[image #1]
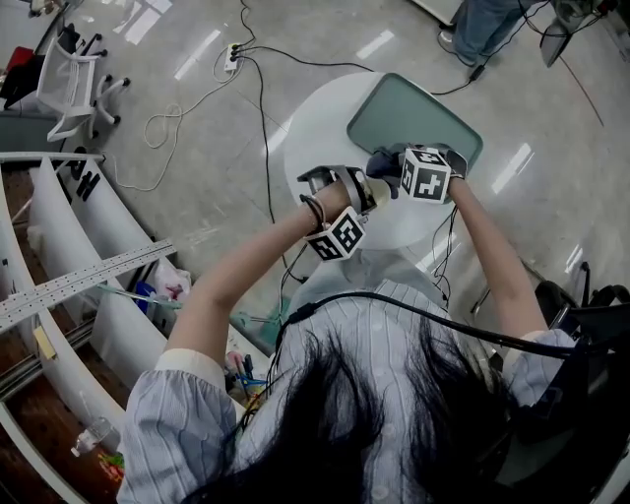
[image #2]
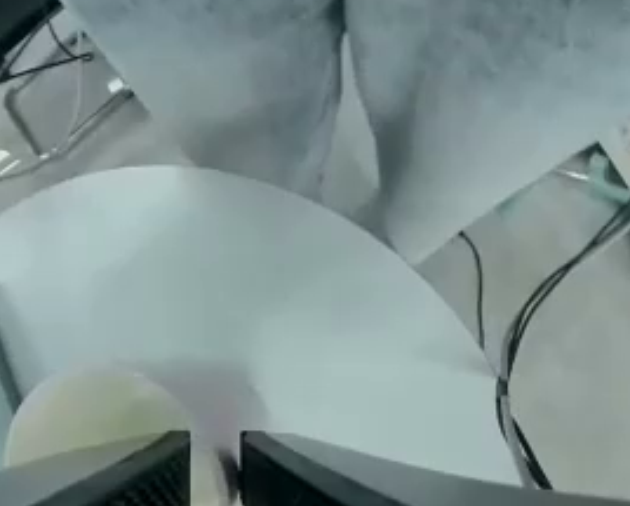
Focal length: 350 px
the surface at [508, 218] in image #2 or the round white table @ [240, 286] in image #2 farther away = The surface at [508, 218] in image #2.
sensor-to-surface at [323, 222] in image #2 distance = 201mm.
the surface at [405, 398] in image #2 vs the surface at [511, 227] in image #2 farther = The surface at [511, 227] in image #2.
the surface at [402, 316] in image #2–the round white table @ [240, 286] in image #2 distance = 89mm.
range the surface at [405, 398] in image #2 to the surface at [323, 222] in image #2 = 104mm.
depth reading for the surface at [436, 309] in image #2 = 193mm.
